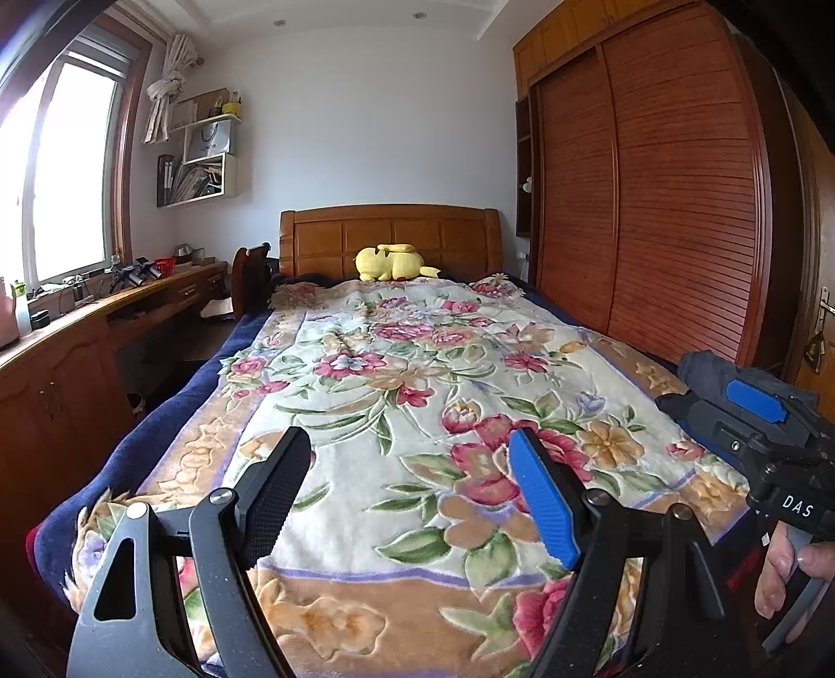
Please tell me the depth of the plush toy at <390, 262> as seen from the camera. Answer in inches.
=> 66.6 in.
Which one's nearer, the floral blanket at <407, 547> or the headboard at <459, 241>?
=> The floral blanket.
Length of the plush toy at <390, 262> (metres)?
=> 0.376 m.
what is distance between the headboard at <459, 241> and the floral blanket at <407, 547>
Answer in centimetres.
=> 188.3 cm.
